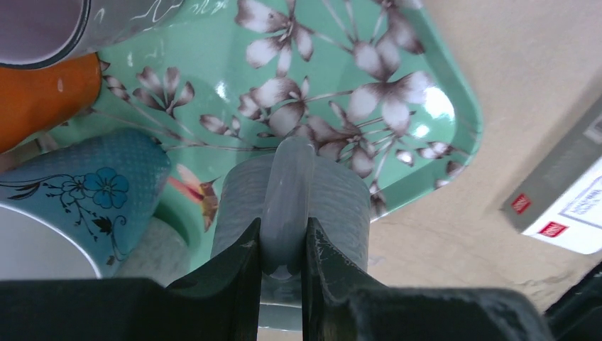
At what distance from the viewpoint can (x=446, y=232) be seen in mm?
256

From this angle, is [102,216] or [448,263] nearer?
[102,216]

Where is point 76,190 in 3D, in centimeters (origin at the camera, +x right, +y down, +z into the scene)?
(-11.8, 0.9, 15.6)

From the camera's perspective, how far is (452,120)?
19.8cm

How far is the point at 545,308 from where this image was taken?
29.4 cm

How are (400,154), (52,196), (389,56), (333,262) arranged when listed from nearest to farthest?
(333,262) → (52,196) → (389,56) → (400,154)

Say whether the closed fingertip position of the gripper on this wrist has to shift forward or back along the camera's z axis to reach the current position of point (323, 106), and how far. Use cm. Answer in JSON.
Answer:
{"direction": "forward", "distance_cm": 5.5}

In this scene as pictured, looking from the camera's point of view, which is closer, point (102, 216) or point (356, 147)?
point (102, 216)

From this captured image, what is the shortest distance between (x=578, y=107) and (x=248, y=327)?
23.0cm

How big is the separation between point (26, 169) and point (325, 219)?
157mm

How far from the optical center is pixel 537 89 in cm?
18.6

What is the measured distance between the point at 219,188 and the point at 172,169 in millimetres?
39

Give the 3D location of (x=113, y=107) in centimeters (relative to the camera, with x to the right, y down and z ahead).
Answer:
(-13.9, -4.8, 22.0)

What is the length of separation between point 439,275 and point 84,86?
0.320m

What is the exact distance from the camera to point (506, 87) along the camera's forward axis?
188mm

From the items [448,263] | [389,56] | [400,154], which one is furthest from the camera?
[448,263]

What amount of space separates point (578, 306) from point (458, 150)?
0.224 meters

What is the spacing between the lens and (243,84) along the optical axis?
201mm

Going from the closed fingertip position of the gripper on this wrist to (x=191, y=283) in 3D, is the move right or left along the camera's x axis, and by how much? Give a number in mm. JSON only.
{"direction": "left", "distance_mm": 21}

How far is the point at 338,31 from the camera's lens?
177mm

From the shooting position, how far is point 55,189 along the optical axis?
0.492ft

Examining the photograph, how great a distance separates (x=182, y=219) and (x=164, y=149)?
7.2 centimetres

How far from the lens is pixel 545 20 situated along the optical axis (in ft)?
0.547

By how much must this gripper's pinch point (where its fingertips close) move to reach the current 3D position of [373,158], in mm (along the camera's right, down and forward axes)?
(57, -36, 72)

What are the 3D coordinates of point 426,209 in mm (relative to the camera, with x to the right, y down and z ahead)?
(97, 29, 245)

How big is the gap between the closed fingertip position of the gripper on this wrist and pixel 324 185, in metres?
0.038

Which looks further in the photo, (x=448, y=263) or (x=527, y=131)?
(x=448, y=263)
